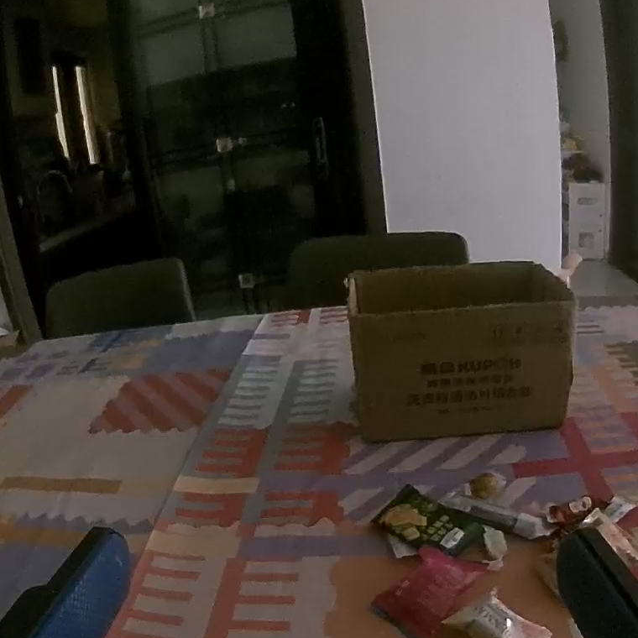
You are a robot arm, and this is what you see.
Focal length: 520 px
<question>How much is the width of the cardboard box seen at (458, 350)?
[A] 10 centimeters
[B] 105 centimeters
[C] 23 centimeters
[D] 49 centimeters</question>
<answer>[C] 23 centimeters</answer>
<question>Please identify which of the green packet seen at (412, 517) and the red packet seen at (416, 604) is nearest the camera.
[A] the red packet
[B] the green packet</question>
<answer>[A] the red packet</answer>
